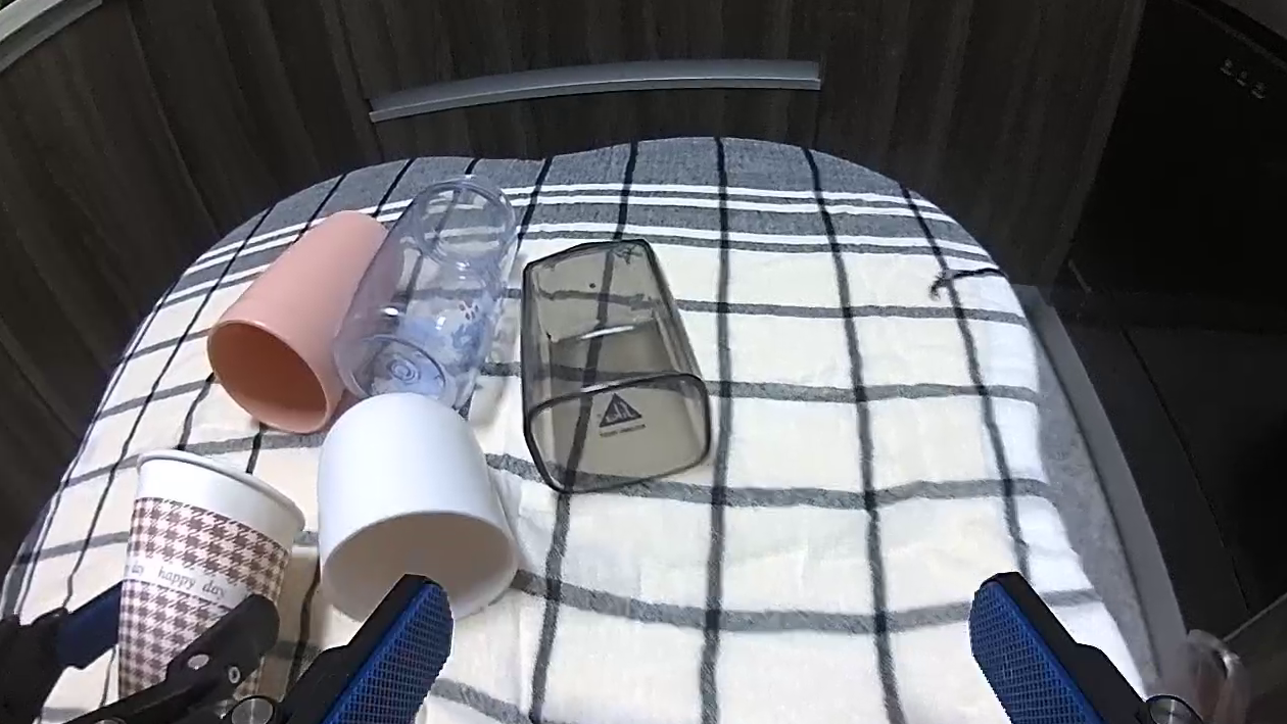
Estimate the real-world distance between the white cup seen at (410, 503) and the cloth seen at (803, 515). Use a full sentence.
Taking depth into account, the white cup seen at (410, 503) and the cloth are 5.6 inches apart.
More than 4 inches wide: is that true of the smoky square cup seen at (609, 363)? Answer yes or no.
no
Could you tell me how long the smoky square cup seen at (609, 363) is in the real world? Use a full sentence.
Based on the photo, the length of the smoky square cup seen at (609, 363) is estimated at 4.1 inches.
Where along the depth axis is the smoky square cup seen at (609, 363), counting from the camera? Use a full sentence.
The smoky square cup seen at (609, 363) appears at a camera distance of 8.6 inches.
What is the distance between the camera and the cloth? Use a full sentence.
The distance between the lens and the cloth is 9.4 inches.
